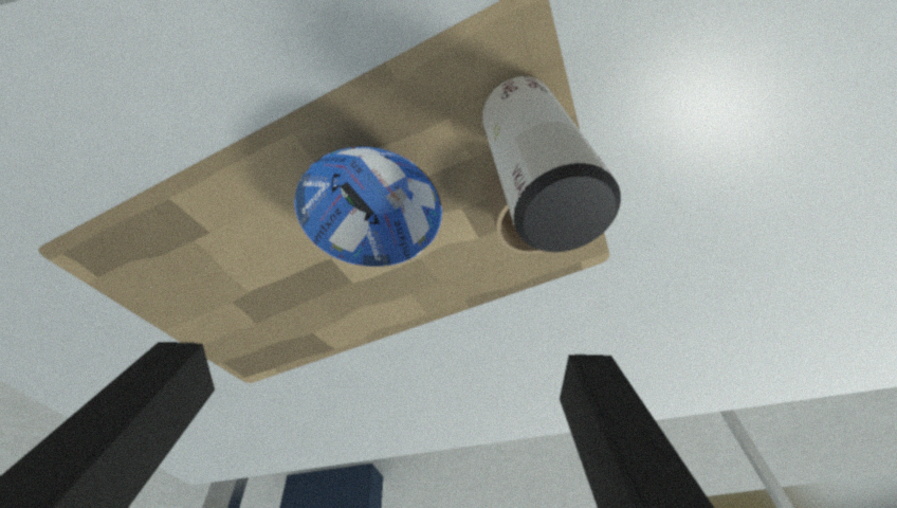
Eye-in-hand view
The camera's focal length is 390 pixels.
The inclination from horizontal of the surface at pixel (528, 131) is 90 deg.
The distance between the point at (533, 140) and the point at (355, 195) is 0.17 metres.
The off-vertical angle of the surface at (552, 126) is 0 deg.
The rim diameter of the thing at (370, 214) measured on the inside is 0.10 metres.
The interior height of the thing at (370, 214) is 0.04 metres.
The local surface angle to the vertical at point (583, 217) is 90 deg.
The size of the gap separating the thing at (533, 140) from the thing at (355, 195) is 0.05 metres.
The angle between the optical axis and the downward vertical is 41 deg.
